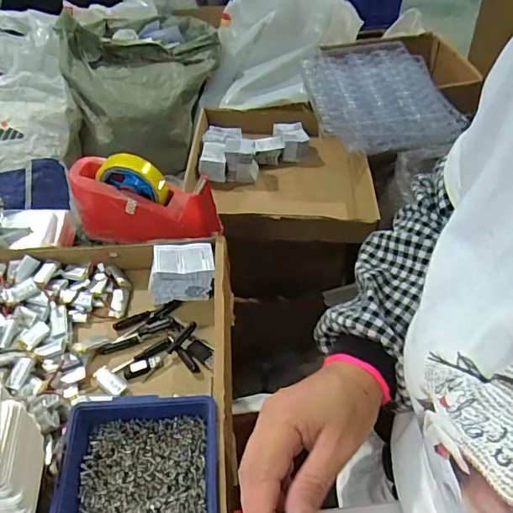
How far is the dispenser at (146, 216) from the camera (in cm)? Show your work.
Edges: (72, 193), (221, 223)
Actual span ≈ 20.9 cm
Apparent span = √((221 - 72)² + (223 - 193)²) = 152 px
Focal length ≈ 480 px
Distance = focal length × actual span / apparent span = 480 × 20.9 / 152 = 66.0 cm
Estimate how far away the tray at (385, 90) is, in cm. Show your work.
Edges: (316, 117), (466, 117)
Actual span ≈ 34.2 cm
Apparent span = 466 - 316 = 150 px
Distance = focal length × actual span / apparent span = 480 × 34.2 / 150 = 109.4 cm
